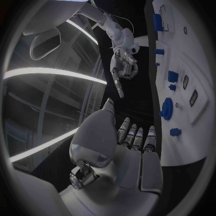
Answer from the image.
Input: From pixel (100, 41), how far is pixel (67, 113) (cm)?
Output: ~214.6 centimetres
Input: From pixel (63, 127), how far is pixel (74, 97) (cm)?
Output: ~99.3 centimetres
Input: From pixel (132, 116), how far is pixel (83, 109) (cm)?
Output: ~180.6 centimetres
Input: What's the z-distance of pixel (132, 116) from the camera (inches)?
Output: ~43.1 inches
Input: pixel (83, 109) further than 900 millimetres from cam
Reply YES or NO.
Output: YES
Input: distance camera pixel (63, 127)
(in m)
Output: ~1.827 metres
